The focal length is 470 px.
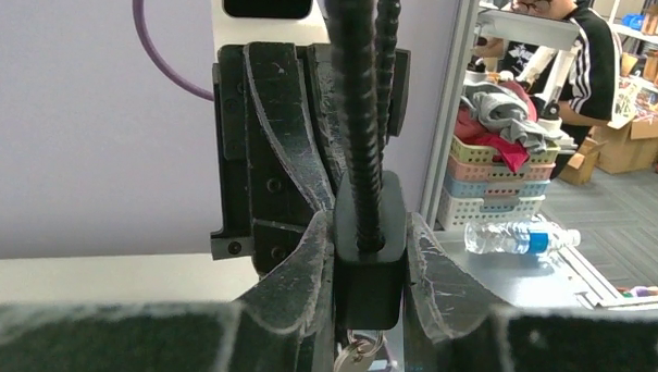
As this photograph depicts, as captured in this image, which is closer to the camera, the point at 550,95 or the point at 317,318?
the point at 317,318

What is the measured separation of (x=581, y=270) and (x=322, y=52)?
2.565 ft

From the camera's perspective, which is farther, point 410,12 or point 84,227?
point 84,227

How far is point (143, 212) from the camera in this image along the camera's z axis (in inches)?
32.02

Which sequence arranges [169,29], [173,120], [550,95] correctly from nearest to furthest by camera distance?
1. [169,29]
2. [173,120]
3. [550,95]

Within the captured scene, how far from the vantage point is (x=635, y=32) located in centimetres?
368.8

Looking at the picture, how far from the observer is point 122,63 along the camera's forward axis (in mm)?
697

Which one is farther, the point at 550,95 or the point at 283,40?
the point at 550,95

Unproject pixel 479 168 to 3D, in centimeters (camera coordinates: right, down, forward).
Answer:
(27.2, -3.2, 82.1)

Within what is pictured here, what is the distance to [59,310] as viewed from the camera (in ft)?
0.127

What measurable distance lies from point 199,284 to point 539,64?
3.468ft

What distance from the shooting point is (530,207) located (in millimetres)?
879

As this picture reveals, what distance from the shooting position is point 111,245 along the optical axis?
830 mm

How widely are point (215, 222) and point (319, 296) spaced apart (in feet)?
2.575

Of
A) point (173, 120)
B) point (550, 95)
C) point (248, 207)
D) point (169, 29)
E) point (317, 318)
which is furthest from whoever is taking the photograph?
point (550, 95)

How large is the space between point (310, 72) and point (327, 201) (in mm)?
66

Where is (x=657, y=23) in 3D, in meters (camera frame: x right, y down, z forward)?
(2.713, -1.343, 3.509)

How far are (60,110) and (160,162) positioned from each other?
0.153m

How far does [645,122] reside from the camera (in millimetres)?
2980

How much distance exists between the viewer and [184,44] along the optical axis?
2.274 ft

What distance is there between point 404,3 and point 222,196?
0.586 meters

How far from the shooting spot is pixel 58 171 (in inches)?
29.84

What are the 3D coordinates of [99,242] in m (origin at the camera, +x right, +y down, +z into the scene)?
(-0.377, 0.091, 0.823)
